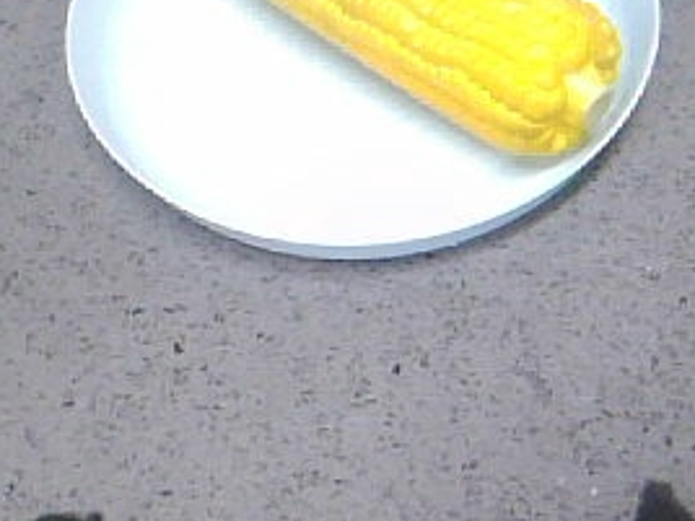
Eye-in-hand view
Tell me the distance between the camera and point (175, 71).
(1) 11 inches (2) 24 inches (3) 16 inches
(3) 16 inches
Which is the far one, point (66, 14) or point (382, 475)?
(1) point (382, 475) (2) point (66, 14)
(2) point (66, 14)
Guess how far point (571, 410) is from the lens.
(1) 7 inches (2) 13 inches
(2) 13 inches
Point (107, 416) is how far from the camera?
(1) 9 inches (2) 14 inches
(2) 14 inches
Depth to point (452, 164), please.
(1) 10 inches (2) 15 inches (3) 22 inches (4) 32 inches
(2) 15 inches
what is distance of point (631, 193) to the camera
(1) 9 inches (2) 15 inches
(2) 15 inches
